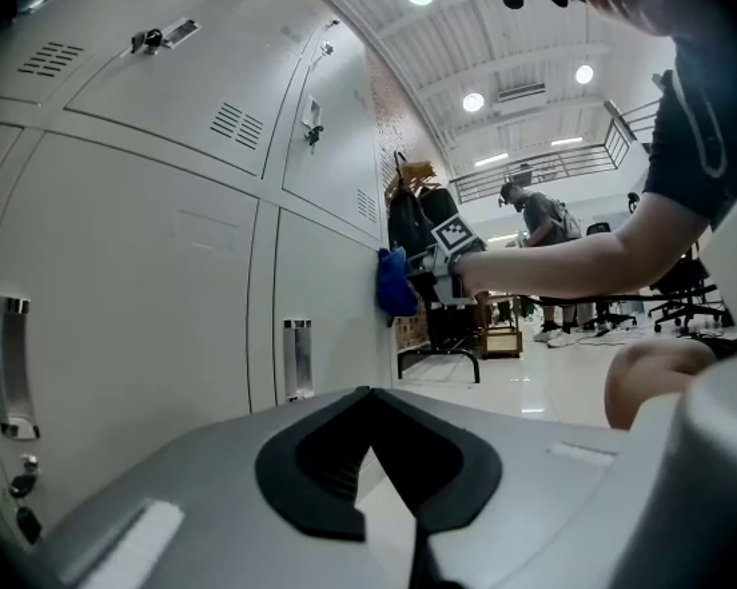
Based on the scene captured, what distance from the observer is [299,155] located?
0.28 meters

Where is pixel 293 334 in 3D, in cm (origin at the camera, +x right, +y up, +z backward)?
(-9.2, -4.9, -23.5)

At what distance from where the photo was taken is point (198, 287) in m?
0.15

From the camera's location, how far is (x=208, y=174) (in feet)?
0.54

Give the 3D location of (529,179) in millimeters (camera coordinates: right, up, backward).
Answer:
(3857, 2765, -3667)

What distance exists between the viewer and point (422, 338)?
4.966ft

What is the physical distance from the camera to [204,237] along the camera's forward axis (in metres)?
0.16

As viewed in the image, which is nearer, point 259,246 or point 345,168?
point 259,246

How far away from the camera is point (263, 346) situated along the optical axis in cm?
20.1

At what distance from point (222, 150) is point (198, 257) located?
13.8cm

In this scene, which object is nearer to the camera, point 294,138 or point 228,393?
point 228,393

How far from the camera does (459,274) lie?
346 millimetres

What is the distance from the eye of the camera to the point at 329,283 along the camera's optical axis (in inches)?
11.73

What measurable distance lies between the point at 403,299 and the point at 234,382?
323mm

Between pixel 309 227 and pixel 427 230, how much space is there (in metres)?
0.94

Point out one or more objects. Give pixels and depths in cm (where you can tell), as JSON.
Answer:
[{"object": "cloth", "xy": [395, 285], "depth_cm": 39.8}, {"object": "doors", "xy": [143, 286]}]

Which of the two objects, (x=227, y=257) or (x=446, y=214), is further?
(x=446, y=214)

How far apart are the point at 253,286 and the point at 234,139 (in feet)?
0.63
